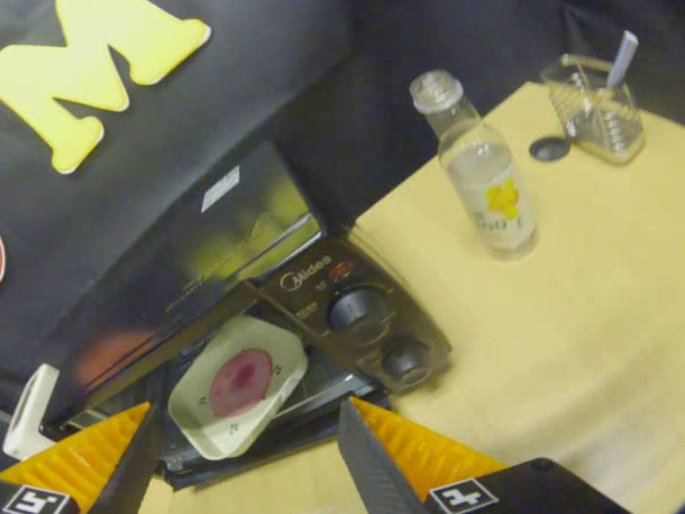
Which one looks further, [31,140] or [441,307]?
[31,140]

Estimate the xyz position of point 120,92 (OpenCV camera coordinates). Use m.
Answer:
(-0.314, -0.293, 0.428)

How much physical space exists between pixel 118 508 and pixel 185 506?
349mm

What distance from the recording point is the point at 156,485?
0.340 meters

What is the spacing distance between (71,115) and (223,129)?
252mm

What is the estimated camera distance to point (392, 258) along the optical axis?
439mm

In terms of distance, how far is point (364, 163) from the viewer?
589 mm

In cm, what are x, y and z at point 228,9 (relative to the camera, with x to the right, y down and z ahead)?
(-13.5, -42.5, 41.4)

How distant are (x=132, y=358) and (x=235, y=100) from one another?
17.73 inches

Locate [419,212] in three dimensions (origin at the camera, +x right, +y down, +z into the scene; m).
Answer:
(0.102, -0.065, 0.471)

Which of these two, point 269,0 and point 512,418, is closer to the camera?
point 512,418

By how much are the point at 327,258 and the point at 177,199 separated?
0.436 m

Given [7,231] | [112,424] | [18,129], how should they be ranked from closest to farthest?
[112,424] < [18,129] < [7,231]

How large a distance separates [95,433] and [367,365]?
7.23 inches

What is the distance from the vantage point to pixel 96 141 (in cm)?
44.8

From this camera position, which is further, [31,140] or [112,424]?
[31,140]

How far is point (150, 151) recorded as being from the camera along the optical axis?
1.594ft

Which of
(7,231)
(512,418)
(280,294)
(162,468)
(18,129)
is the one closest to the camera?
(280,294)

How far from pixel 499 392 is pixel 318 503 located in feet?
0.583

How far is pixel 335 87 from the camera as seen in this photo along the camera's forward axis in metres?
0.517

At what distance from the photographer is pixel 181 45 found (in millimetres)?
423

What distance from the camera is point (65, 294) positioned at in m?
0.531

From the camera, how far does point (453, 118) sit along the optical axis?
0.260 m
